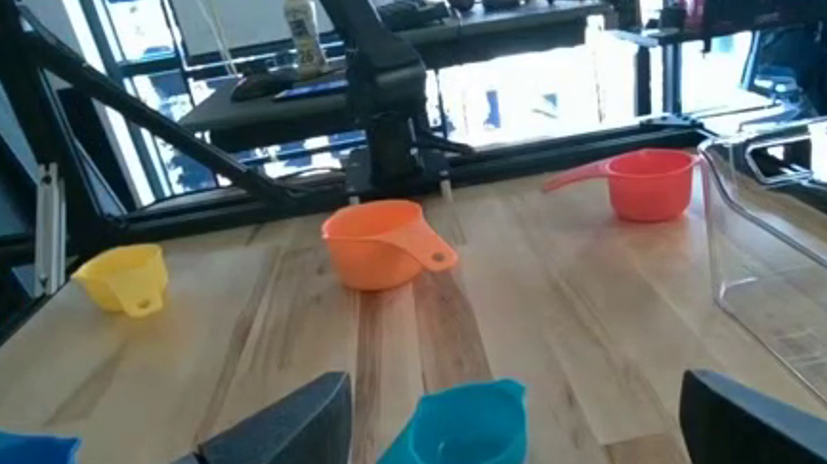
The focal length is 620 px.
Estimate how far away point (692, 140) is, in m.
0.78
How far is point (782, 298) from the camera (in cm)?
42.7
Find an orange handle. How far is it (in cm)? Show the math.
Pixel: (411, 239)
Edges: (395, 229), (455, 262)
Size in pixels = sqrt((455 - 395)**2 + (262 - 229)**2) = 68 px
Real size ~ 5.4 cm
Depth = focal length * real size / size in pixels = 620 * 5.4 / 68 = 49.2 cm
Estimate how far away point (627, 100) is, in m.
3.05
